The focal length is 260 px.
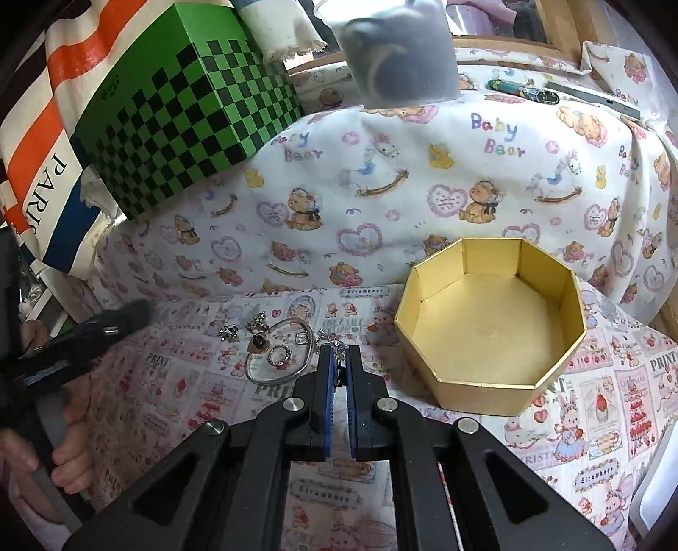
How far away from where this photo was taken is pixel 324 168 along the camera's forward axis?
16.0 cm

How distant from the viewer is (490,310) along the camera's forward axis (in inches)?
6.60

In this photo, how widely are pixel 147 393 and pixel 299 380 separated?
229 millimetres

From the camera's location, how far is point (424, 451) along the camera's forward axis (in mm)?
56

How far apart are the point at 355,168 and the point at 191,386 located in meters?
0.228

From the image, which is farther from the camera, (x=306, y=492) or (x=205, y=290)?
(x=205, y=290)

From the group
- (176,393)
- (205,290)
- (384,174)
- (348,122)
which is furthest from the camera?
(205,290)

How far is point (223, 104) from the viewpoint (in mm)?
115

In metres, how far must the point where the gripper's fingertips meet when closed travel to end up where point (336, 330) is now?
0.075

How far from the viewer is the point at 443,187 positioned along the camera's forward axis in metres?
0.154

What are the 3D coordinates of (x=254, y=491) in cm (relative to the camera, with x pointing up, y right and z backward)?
(-4.6, -1.9, -4.2)

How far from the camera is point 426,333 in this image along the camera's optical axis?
6.90 inches

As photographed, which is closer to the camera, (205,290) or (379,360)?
(379,360)

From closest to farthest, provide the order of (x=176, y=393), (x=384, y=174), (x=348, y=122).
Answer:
1. (x=348, y=122)
2. (x=384, y=174)
3. (x=176, y=393)

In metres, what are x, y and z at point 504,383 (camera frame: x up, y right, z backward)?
(-0.059, 0.100, -0.127)

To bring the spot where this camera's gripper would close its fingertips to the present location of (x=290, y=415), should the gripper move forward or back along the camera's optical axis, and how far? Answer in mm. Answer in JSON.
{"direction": "back", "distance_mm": 57}

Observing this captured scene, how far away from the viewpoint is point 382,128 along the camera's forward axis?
0.436 ft

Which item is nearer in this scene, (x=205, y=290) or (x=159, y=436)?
(x=159, y=436)

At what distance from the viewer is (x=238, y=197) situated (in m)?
0.186

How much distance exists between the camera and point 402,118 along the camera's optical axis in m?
0.125

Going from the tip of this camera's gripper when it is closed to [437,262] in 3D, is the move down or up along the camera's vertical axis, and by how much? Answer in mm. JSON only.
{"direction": "up", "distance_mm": 54}

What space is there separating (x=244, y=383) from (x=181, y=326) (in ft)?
0.450

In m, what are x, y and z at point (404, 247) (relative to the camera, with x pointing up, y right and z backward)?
(0.029, 0.051, -0.195)

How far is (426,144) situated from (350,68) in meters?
0.080

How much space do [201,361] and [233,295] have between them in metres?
0.086

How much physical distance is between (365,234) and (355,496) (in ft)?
0.580

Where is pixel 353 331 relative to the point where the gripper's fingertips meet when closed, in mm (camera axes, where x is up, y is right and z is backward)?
(1, 10, -70)
